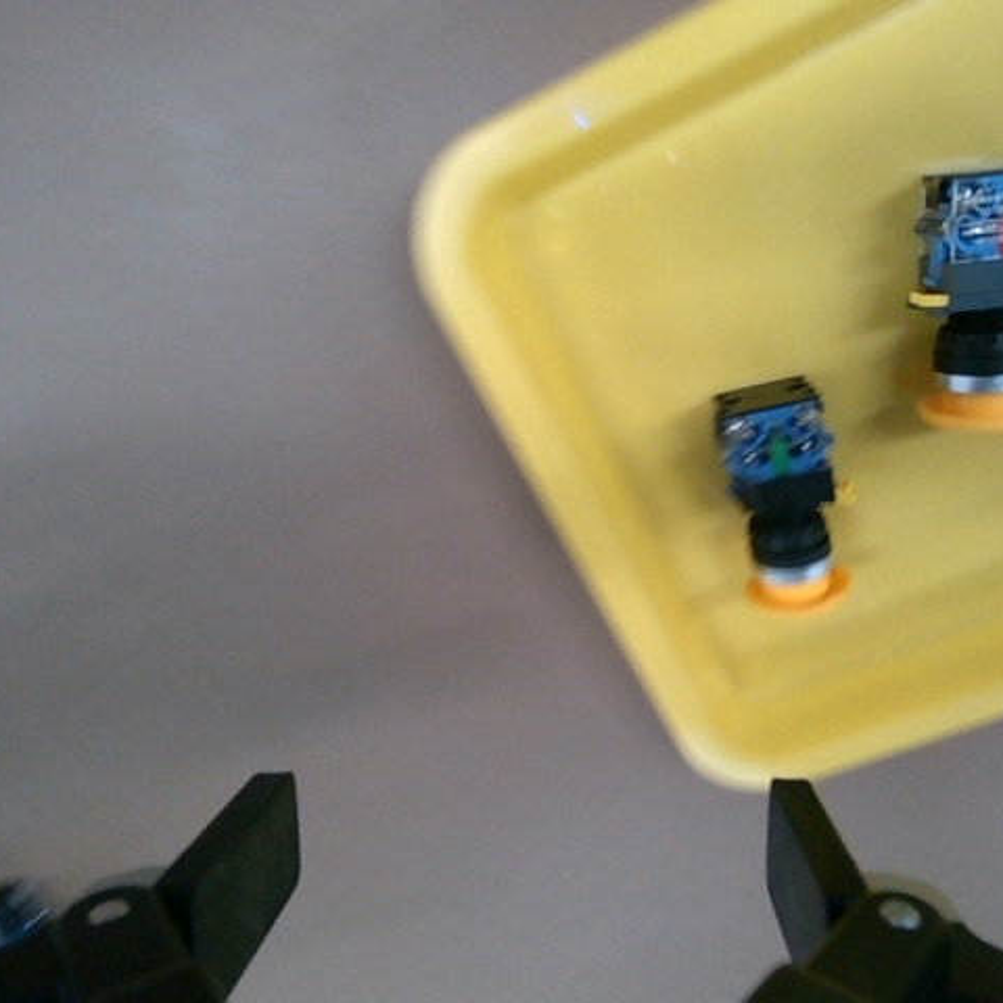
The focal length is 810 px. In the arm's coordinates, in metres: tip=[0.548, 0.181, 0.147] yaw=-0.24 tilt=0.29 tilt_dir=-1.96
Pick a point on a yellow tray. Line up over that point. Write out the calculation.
Yellow tray: at (613, 604)
Where the gripper would land: (576, 535)
Gap right in the image: about 0.013 m
Gap up in the image: about -0.027 m
Image right, in the arm's axes = (cos(yaw), sin(yaw)) = (cos(-0.24), sin(-0.24)) = (0.971, -0.238)
Image up, in the arm's axes = (-sin(yaw), cos(yaw)) = (0.238, 0.971)
Move = gap right * image right + gap up * image up = 0.013 * (0.971, -0.238) + (-0.027) * (0.238, 0.971) = (0.006, -0.029) m
Target = tip + move = (0.548, 0.181) + (0.006, -0.029) = (0.554, 0.152) m
Length of the move = sqrt(0.006^2 + (-0.029)^2) = 0.030 m
Lined up already (within 0.02 m)? 0.030 >= 0.02, so no
